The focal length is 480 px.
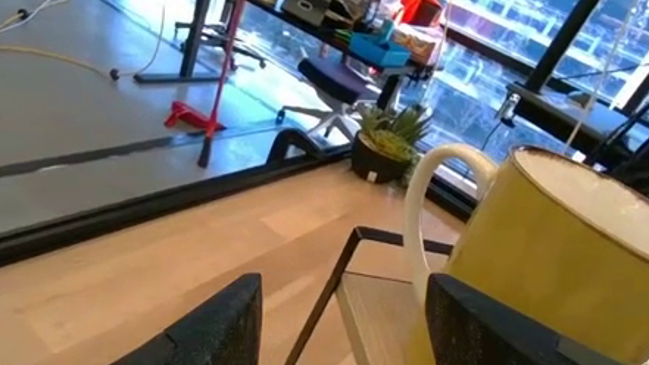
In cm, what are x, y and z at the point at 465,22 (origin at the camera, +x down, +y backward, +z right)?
(-106.8, -330.4, 94.2)

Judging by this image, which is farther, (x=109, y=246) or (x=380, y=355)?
(x=109, y=246)

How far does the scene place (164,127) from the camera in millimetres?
2492

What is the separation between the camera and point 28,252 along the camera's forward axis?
0.383 m

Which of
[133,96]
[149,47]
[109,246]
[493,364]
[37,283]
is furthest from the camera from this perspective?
[149,47]

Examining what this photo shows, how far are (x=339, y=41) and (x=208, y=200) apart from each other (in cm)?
164.8

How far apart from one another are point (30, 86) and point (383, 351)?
2627mm

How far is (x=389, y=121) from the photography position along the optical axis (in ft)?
2.586

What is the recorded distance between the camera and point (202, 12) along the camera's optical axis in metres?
2.994

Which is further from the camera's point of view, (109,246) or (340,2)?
(340,2)

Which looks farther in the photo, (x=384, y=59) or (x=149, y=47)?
(x=149, y=47)

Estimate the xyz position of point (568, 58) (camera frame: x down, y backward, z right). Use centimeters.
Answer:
(-36.0, -144.1, 70.9)

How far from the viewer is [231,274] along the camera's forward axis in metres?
0.463

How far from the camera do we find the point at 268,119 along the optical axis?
9.955 ft

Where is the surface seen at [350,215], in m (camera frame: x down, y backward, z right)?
(0.046, -0.659, 0.035)

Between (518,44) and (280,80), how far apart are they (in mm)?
1650

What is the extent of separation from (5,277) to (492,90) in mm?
3323

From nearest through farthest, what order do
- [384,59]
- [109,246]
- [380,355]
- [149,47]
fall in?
[380,355] → [109,246] → [384,59] → [149,47]

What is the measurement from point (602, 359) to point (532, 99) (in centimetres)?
133.4

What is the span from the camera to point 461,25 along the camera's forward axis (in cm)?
332.4

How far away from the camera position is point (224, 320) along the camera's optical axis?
3.06 inches

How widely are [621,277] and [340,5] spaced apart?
2.222 m

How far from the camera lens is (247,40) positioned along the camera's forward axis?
3.708 meters
